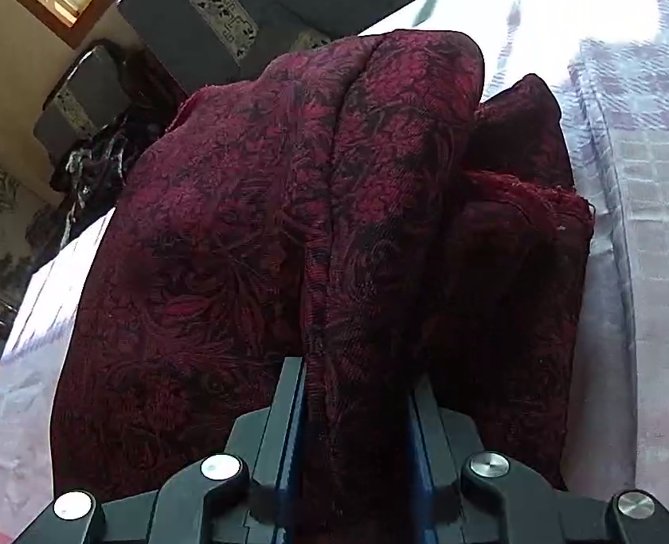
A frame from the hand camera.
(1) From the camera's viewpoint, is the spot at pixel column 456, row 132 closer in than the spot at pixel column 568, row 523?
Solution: Nope.
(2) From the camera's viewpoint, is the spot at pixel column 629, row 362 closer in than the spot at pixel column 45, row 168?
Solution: Yep.
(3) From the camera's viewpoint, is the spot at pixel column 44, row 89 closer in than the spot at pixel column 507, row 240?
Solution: Nope.
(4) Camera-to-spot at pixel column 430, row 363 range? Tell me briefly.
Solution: About 11.7 centimeters from the camera.
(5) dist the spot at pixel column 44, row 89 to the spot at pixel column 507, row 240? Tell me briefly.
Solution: About 200.7 centimeters.
